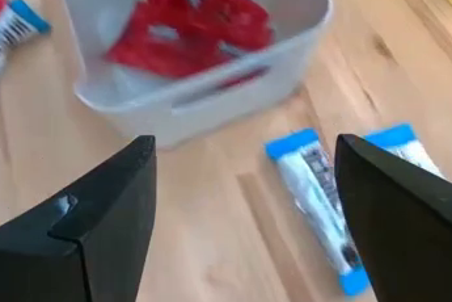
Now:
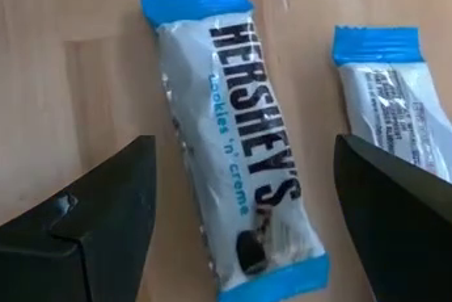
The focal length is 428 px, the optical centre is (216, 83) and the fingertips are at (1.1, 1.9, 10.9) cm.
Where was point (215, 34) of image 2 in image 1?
[303, 155]
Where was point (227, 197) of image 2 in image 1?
[331, 230]
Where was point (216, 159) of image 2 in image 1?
[321, 214]
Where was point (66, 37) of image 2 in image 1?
[235, 172]
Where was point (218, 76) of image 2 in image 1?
[311, 176]
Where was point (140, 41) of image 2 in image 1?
[270, 170]
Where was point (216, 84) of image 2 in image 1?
[311, 180]
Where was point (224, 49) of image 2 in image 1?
[310, 161]
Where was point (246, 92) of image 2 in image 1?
[326, 179]
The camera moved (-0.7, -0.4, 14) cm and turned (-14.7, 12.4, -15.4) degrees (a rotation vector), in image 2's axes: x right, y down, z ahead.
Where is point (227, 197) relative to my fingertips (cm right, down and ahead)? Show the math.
Same point in image 1: (331, 230)
Lens distortion: small
With the camera's turn undone = (331, 230) rotated by (14.7, -12.4, 15.4) degrees = (207, 125)
Parallax in y = 125 - 197 = -72 px
Pixels from centre = 125 - 83 = 42 px
Depth = (focal length * move down - pixels from centre * move ahead) / parallax = (428 * (-0.4) - 42 * 14) / (-72) = (-171.2 - 588) / (-72) = -759.2 / (-72) = 10.5 cm
Right of the camera = (x - centre x) * depth / focal length = (227 - 216) * 10.5 / 428 = 0.3 cm
Down from the camera = (y - centre y) * depth / focal length = (197 - 83) * 10.5 / 428 = 2.8 cm
Offset = (right, down, depth) - fingertips = (0.3, 2.8, 10.5) - (1.1, 1.9, 10.9) = (-0.8, 0.9, -0.4) cm
Would closing now pinch that exact spot? yes
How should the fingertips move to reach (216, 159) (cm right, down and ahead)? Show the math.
Same point in image 1: (321, 214)
Lens distortion: small
With the camera's turn undone = (321, 214) rotated by (14.7, -12.4, 15.4) degrees = (203, 109)
Parallax in y = 109 - 159 = -50 px
Pixels from centre = 109 - 83 = 26 px
Depth = (focal length * move down - pixels from centre * move ahead) / parallax = (428 * (-0.4) - 26 * 14) / (-50) = (-171.2 - 364) / (-50) = -535.2 / (-50) = 10.7 cm
Right of the camera = (x - centre x) * depth / focal length = (216 - 216) * 10.7 / 428 = 0.0 cm
Down from the camera = (y - centre y) * depth / focal length = (159 - 83) * 10.7 / 428 = 1.9 cm
Offset = (right, down, depth) - fingertips = (0.0, 1.9, 10.7) - (1.1, 1.9, 10.9) = (-1.1, 0.0, -0.2) cm
Would closing now pinch that exact spot? yes
